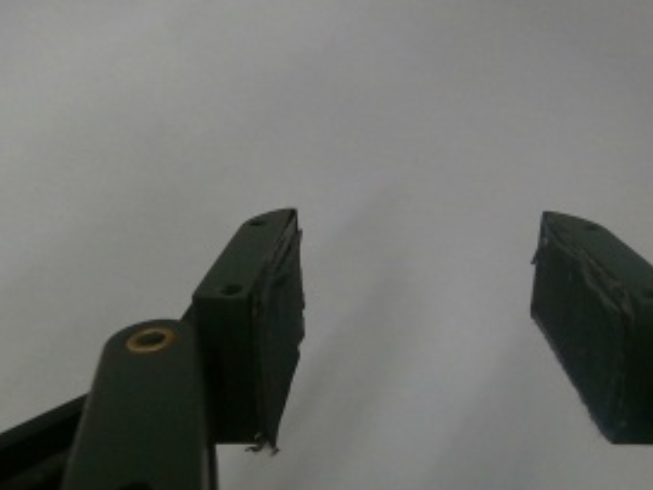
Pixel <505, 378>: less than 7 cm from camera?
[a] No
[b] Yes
[a] No

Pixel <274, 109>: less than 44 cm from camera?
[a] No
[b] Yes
[b] Yes

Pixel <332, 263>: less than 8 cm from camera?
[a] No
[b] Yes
[a] No

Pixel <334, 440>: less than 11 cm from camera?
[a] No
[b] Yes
[a] No

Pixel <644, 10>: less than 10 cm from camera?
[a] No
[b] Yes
[a] No

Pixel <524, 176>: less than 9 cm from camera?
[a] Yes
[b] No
[b] No

